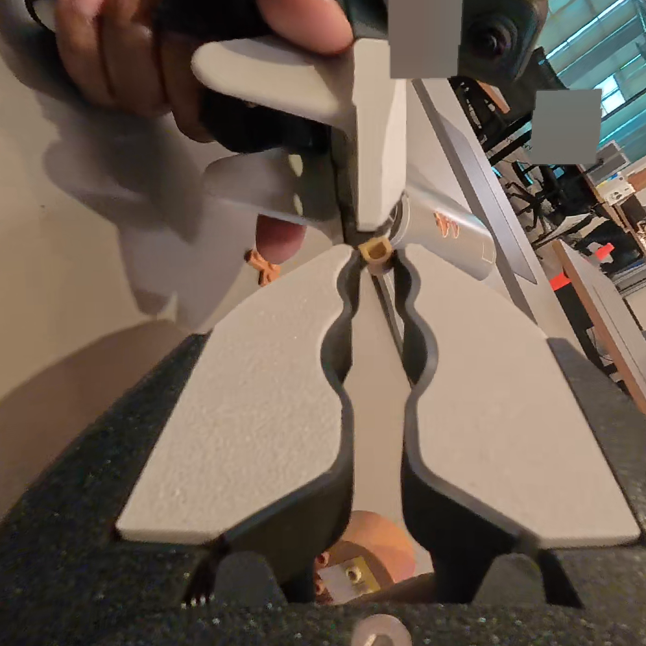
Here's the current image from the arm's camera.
1. From where this photo was taken, how far away is pixel [84, 478]? Report lengths in meters.
0.075 m.
2. How far from pixel [84, 478] is pixel [387, 320]? Report lengths in meters.
0.241 m.
3. Pixel [475, 526] nearer to the lens than pixel [198, 58]? Yes or no?
Yes.
4. Need depth of pixel [181, 591] from the camera. Report lengths in meters.
0.062 m.
